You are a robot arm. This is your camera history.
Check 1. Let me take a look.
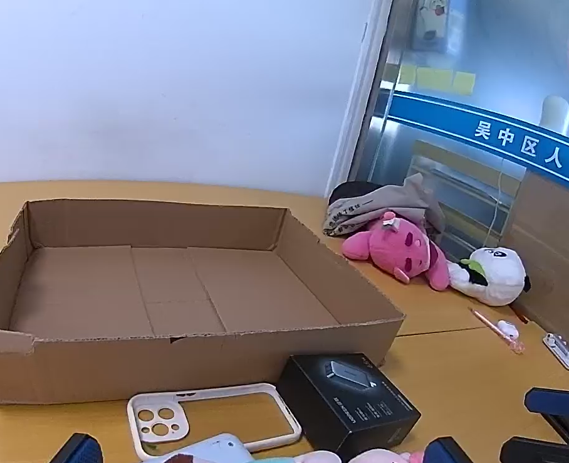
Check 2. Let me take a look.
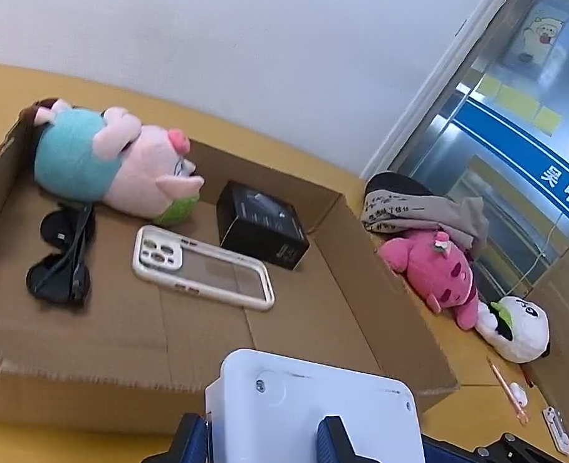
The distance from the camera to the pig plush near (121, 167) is 35.5 centimetres.
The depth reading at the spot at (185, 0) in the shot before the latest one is 92.3 centimetres.
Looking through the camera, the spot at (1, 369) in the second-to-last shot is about 22.8 centimetres away.
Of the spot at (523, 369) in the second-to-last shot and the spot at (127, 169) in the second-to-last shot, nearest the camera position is the spot at (523, 369) in the second-to-last shot.
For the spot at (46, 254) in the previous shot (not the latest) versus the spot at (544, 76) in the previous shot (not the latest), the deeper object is the spot at (544, 76) in the previous shot (not the latest).
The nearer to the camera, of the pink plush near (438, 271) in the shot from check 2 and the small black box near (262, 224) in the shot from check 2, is the small black box.
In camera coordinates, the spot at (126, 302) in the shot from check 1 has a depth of 44.3 centimetres.
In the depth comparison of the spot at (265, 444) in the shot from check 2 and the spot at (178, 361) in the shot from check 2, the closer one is the spot at (265, 444) in the shot from check 2.
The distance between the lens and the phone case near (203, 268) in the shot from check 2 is 39.7 centimetres.
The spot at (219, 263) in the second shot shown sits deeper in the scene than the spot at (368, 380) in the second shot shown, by 26.9 centimetres.
